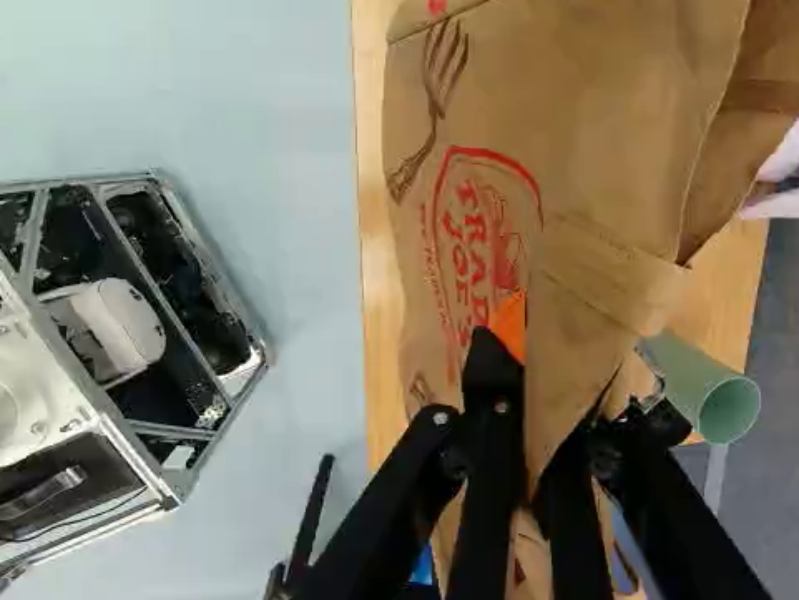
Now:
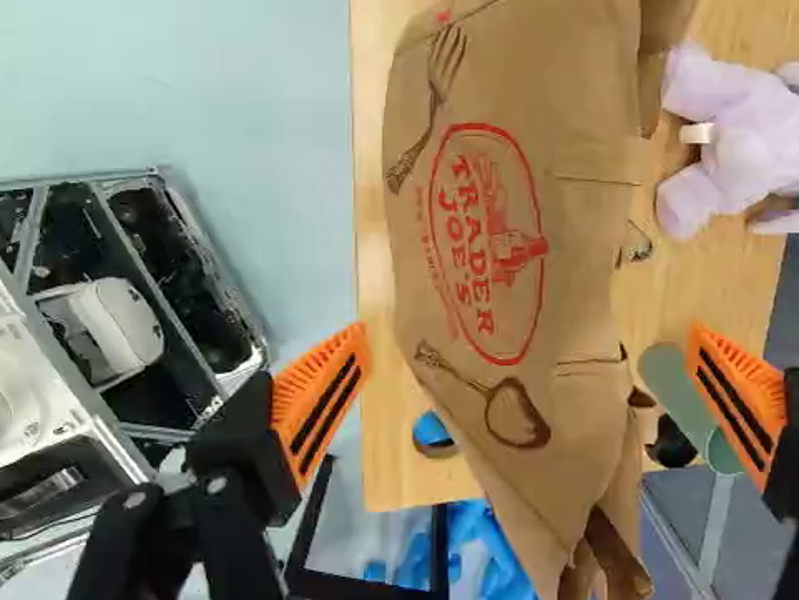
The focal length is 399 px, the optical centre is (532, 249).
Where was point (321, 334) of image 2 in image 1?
[321, 338]
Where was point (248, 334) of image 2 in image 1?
[246, 336]
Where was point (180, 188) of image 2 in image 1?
[176, 192]
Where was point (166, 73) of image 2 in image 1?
[160, 78]
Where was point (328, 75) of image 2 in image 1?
[321, 78]
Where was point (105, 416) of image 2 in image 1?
[111, 413]
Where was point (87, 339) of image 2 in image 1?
[89, 339]
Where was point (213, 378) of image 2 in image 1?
[215, 378]
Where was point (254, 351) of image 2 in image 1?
[253, 352]
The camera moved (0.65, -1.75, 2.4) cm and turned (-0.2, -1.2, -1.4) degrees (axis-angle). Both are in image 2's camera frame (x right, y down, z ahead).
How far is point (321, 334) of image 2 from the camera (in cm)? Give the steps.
Match in image 1: (321, 338)
Lens distortion: small
Without the rotation = (321, 338) rotated by (0.2, 1.2, 1.4) degrees = (330, 331)
Disparity in x = 330 − 321 = 9 px, too small to triangulate
Estimated depth ≈ 115.4 cm
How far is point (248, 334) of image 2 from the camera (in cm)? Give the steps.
Match in image 1: (246, 336)
Lens distortion: small
Without the rotation = (246, 336) rotated by (0.2, 1.2, 1.4) degrees = (257, 326)
Disparity in x = 257 − 248 = 9 px, too small to triangulate
Estimated depth ≈ 101.5 cm
